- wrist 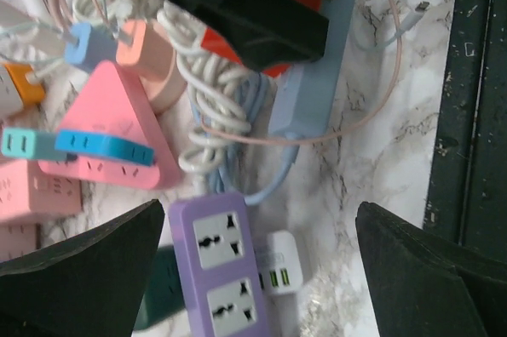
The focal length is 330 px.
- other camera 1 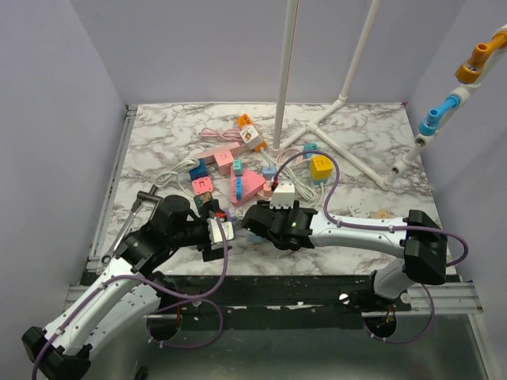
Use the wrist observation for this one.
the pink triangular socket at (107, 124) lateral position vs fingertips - Left by 152 mm.
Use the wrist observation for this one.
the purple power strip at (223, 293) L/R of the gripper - Left.
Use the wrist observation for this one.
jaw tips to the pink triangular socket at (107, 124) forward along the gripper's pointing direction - 153 mm.
